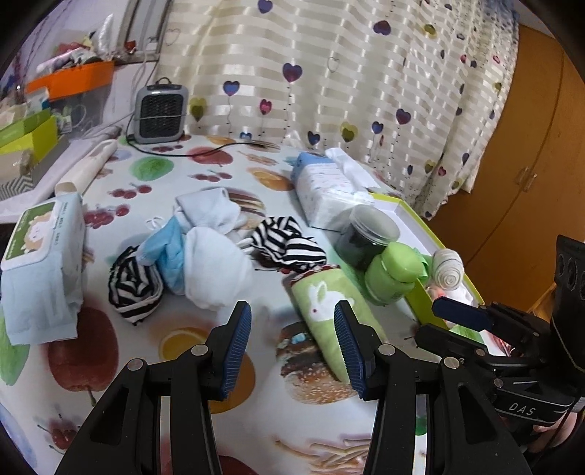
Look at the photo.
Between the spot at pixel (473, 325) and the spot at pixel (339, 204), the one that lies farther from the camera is the spot at pixel (339, 204).
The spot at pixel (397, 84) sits 55.5 centimetres from the camera.
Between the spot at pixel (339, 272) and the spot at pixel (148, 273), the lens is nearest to the spot at pixel (148, 273).
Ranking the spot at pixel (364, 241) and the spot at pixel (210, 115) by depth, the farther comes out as the spot at pixel (210, 115).
